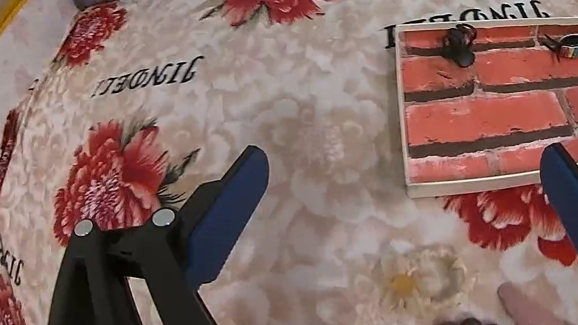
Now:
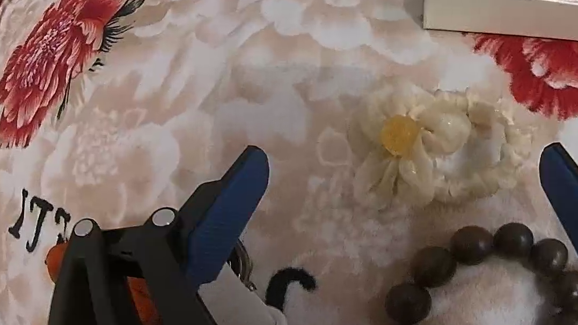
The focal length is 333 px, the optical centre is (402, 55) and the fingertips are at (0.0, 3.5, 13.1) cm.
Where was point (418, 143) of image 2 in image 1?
[414, 288]
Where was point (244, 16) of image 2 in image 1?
[281, 193]
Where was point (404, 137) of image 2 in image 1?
[406, 286]
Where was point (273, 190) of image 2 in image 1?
[335, 315]
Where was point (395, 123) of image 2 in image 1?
[400, 279]
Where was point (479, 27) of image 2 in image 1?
[447, 193]
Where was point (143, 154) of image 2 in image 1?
[241, 302]
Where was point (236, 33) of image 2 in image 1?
[279, 211]
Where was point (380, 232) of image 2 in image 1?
out of view
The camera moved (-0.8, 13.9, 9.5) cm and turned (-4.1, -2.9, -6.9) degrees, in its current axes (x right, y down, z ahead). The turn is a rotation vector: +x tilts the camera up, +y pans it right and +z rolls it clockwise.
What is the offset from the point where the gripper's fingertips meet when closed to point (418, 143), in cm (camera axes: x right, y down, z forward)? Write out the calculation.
Same point in image 1: (414, 288)
Lens distortion: too large to triangulate
Estimated depth ≈ 14.5 cm
Right of the camera = (x − centre x) × depth ÷ focal length = (418 − 402) × 14.5 ÷ 333 = 0.7 cm
Down from the camera = (y − centre y) × depth ÷ focal length = (143 − 55) × 14.5 ÷ 333 = 3.8 cm
Offset = (right, down, depth) − fingertips = (0.7, 3.8, 14.5) − (0.0, 3.5, 13.1) = (0.7, 0.3, 1.4) cm
If I closed now, would that point be between the fingertips? maybe
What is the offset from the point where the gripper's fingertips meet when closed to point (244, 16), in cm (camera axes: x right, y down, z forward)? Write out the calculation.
Same point in image 1: (281, 193)
Lens distortion: too large to triangulate
Estimated depth ≈ 23.4 cm
Right of the camera ≈ -12.1 cm
Down from the camera ≈ -3.0 cm
Offset = (right, down, depth) − fingertips = (-12.1, -3.0, 23.4) − (0.0, 3.5, 13.1) = (-12.1, -6.5, 10.3) cm
If I closed now, would that point be between the fingertips? no
